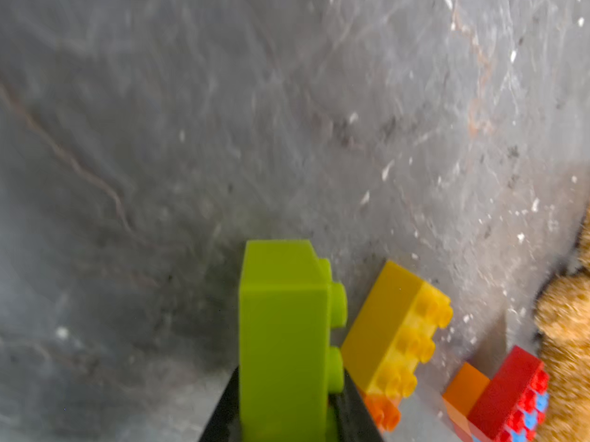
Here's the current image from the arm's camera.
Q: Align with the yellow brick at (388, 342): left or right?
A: right
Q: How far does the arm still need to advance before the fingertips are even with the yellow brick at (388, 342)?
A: 2.5 cm
